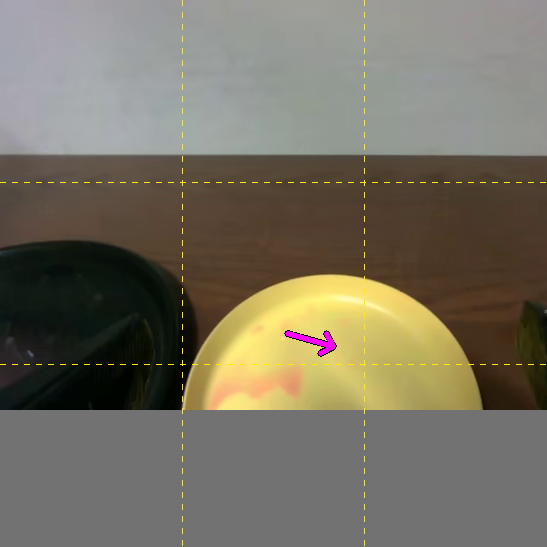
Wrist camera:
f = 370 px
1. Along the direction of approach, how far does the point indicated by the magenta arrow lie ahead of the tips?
approximately 146 millimeters
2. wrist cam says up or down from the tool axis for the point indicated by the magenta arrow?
down
